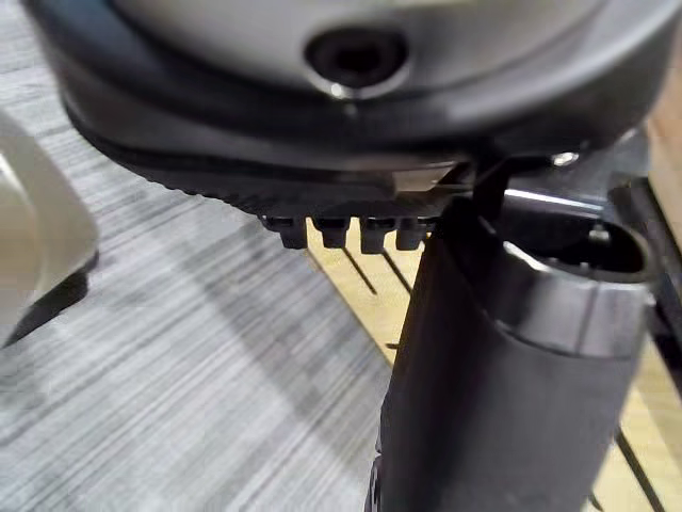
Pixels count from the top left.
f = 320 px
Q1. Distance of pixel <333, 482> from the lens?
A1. 709 mm

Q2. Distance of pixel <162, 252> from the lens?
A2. 594 mm

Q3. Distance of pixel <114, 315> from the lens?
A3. 545 mm

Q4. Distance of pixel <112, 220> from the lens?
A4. 560 mm

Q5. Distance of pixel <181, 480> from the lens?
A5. 557 mm

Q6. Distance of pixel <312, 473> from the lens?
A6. 685 mm

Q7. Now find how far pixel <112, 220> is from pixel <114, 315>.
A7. 167 mm

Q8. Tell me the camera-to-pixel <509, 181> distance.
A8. 53 mm

